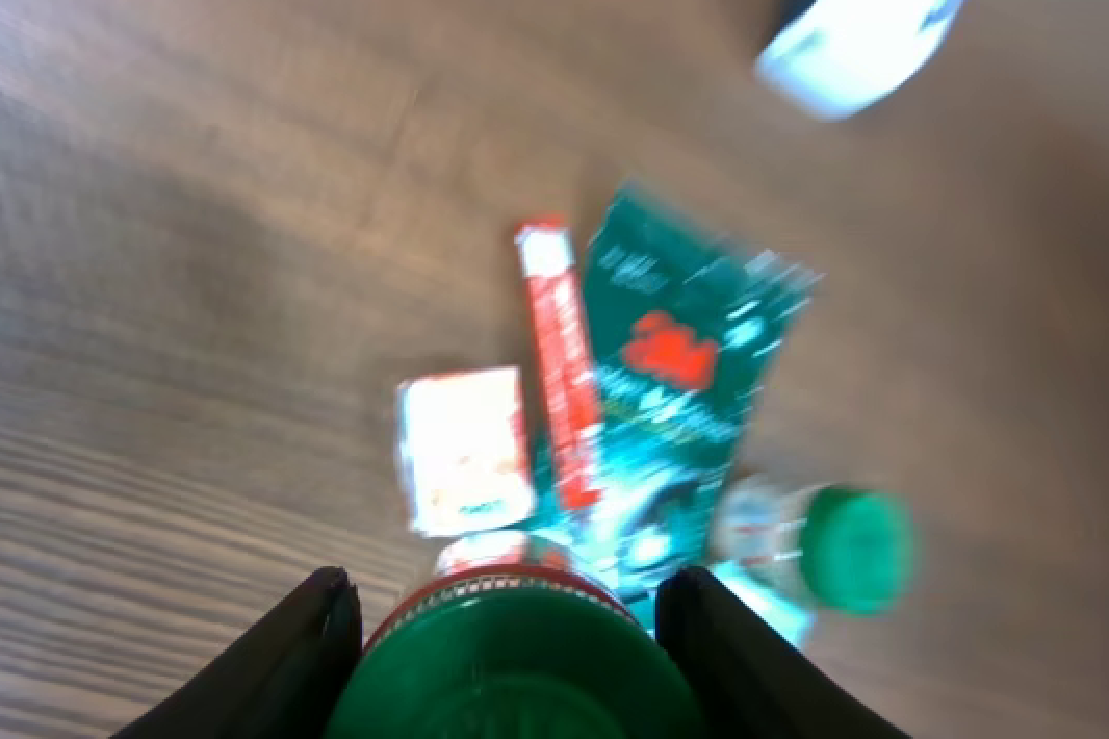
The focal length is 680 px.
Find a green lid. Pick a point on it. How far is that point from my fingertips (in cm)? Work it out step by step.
Where the fingertips would meet: at (510, 606), depth ~ 9.5 cm
Green lid: at (858, 529), depth ~ 35.5 cm
Forward = object depth - fingertip depth = 35.5 - 9.5 = 26.0 cm
Right of the fingertips ~ 18.1 cm
Down from the fingertips ~ 5.2 cm
Straight-line distance = sqrt(forward**2 + right**2 + down**2) = sqrt(26.0**2 + 18.1**2 + 5.2**2) = 32.1 cm
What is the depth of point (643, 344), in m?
0.380
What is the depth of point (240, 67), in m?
0.307
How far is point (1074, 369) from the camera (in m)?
0.604
